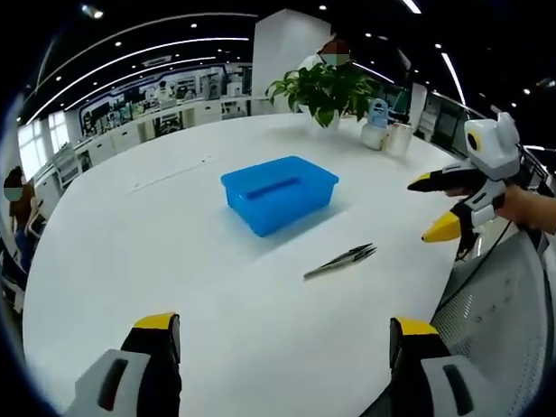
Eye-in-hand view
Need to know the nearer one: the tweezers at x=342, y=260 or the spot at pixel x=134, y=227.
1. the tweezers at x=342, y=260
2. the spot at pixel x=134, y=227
1
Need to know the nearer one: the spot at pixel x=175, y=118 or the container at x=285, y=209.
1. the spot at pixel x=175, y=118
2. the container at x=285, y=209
2
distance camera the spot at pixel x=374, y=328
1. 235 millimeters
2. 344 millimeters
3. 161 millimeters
3
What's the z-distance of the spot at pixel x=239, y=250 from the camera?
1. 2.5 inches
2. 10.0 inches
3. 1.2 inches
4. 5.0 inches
2
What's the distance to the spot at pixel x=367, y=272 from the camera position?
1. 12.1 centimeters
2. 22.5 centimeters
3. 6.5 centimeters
2
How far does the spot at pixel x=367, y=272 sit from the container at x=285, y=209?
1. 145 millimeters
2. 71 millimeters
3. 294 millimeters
1
